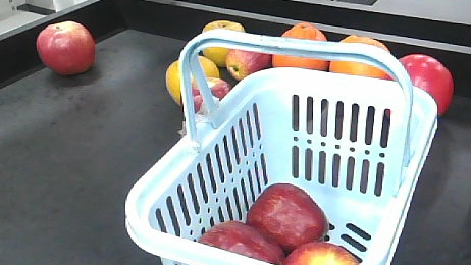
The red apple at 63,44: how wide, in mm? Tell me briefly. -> Maybe 93 millimeters.
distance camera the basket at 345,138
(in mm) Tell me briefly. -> Maybe 547 millimeters.
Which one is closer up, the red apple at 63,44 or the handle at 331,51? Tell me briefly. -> Going with the handle.
